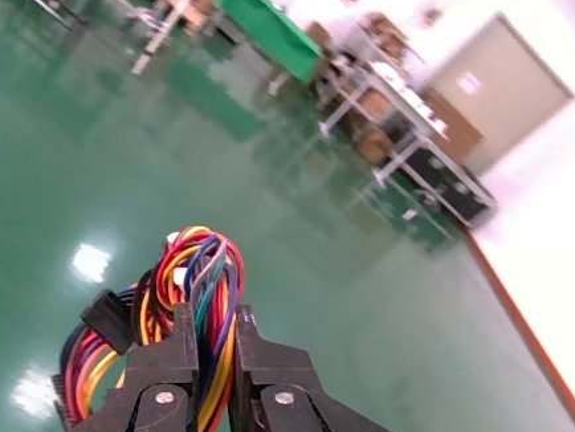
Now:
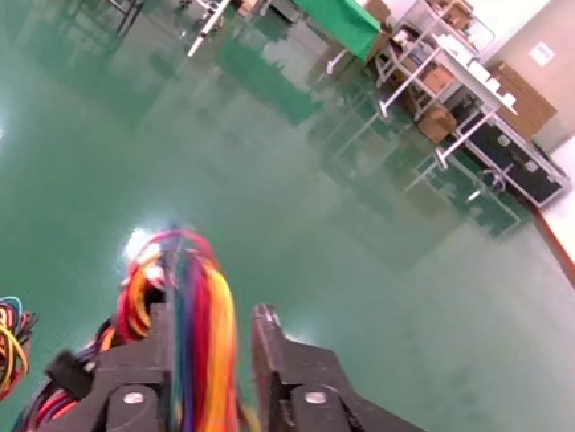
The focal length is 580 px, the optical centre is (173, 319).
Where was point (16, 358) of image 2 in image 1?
out of view
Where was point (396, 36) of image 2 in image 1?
[336, 61]
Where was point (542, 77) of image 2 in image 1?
[470, 105]
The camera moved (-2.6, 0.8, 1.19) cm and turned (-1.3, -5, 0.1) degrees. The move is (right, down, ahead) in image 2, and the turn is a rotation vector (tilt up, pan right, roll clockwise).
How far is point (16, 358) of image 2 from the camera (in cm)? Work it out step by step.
In image 1: out of view, so can't triangulate
Depth ≈ 30.9 cm
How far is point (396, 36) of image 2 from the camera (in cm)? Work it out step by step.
In image 1: (336, 61)
Lens distortion: small
Corrected for the turn = (336, 61) rotated by (1.3, 5, -0.1) degrees = (394, 37)
Parallax in x = 394 - 396 = -2 px, too small to triangulate
Depth ≈ 512.7 cm
